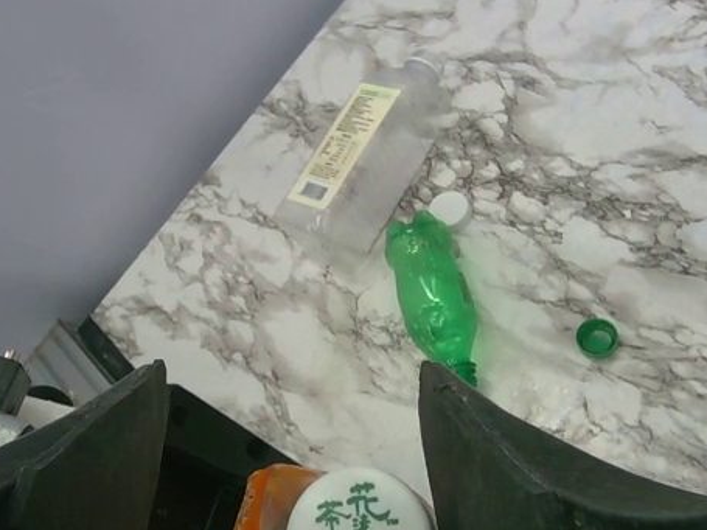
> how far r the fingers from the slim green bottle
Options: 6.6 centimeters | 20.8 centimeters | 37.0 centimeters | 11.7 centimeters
37.0 centimeters
